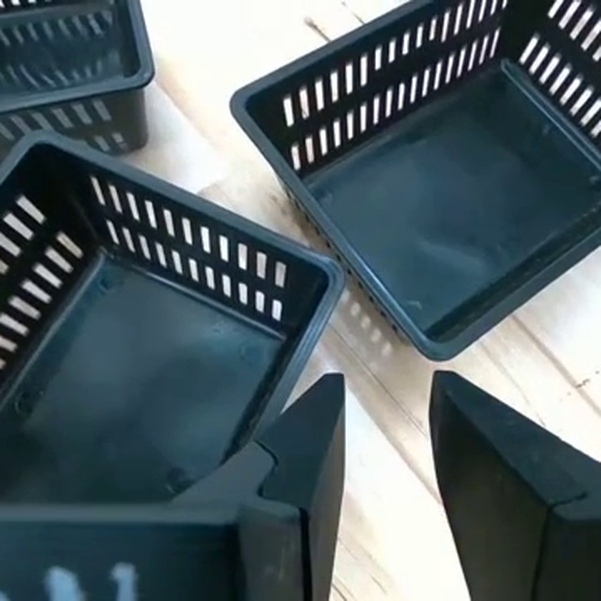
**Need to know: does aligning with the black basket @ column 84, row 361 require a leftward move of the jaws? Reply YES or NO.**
YES

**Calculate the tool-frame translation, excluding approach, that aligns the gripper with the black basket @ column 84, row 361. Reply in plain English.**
The sideways and vertical offset from the gripper's axis to the black basket @ column 84, row 361 is 111 millimeters to the left and 39 millimeters down.

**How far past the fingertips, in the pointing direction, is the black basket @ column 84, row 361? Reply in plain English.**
The approach-axis offset between the TCP and the black basket @ column 84, row 361 is 95 millimeters.

